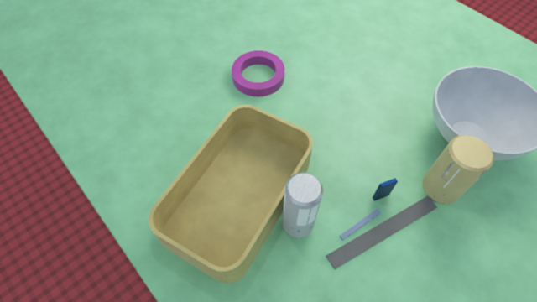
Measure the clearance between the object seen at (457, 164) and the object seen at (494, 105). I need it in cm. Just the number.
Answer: 0.9
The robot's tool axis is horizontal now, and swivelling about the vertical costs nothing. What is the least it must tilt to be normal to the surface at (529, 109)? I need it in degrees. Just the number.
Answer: 22
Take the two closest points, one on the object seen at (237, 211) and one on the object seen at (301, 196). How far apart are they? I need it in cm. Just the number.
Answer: 0.6
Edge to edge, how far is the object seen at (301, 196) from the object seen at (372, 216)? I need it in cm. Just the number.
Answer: 4.4
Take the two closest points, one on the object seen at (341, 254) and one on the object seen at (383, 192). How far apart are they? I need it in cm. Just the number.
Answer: 3.4
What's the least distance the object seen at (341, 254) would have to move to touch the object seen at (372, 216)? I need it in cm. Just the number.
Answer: 0.8
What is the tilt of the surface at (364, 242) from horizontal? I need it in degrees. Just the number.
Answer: 0
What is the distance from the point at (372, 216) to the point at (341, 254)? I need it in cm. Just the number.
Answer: 8.8
